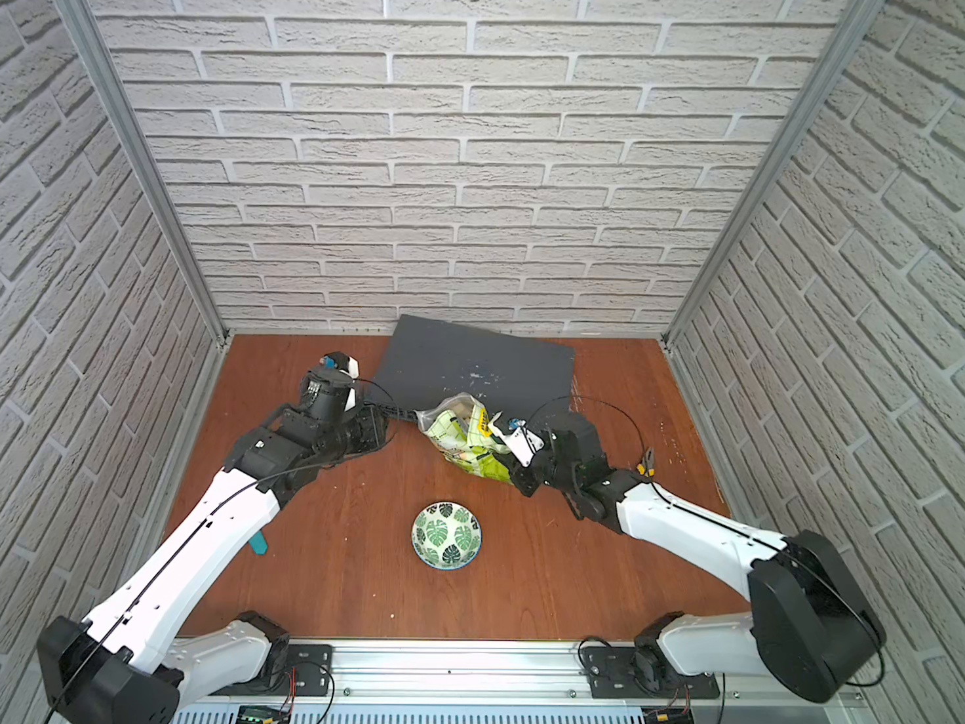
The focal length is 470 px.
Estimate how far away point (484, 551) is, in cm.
88.4
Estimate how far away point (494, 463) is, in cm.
87.6
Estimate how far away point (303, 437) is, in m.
0.556
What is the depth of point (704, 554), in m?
0.515
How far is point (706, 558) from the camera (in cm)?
51.5
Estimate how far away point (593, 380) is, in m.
1.149
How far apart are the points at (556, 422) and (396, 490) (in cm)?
39.1
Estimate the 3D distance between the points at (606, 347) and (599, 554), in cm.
55.0
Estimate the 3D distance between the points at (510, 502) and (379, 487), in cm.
26.5
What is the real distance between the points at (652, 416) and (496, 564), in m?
0.508
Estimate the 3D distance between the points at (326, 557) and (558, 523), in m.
0.444
